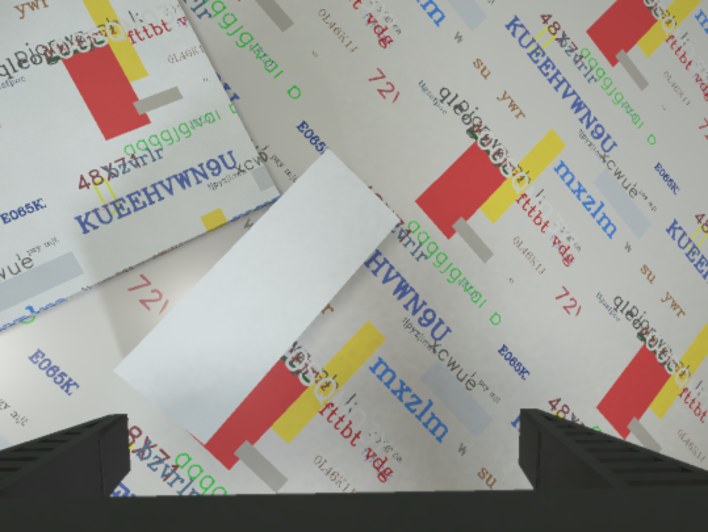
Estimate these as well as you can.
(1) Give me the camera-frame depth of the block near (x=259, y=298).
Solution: 0.227 meters
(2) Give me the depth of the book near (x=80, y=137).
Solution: 0.245 meters
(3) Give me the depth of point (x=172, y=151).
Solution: 0.255 meters
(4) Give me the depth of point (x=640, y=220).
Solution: 0.338 meters
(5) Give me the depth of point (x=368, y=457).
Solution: 0.276 meters
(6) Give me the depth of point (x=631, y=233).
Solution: 0.335 meters
